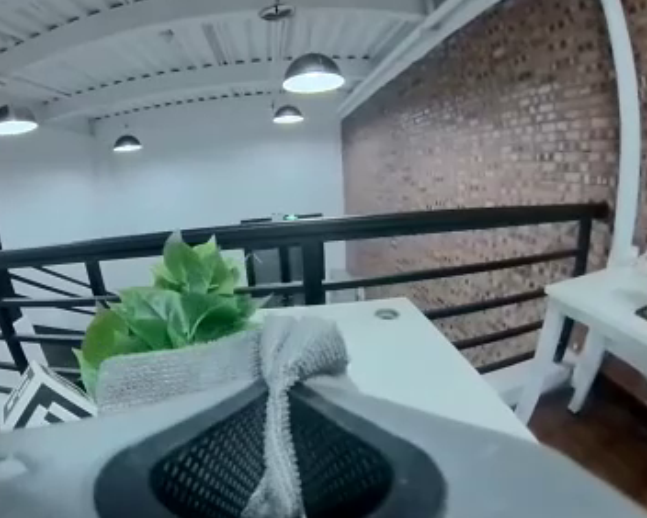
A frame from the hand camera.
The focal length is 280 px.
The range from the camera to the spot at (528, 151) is 5.4 ft.
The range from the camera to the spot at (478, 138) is 6.9 ft.
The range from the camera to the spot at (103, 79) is 9.4 ft.
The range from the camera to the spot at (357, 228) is 3.0 ft.
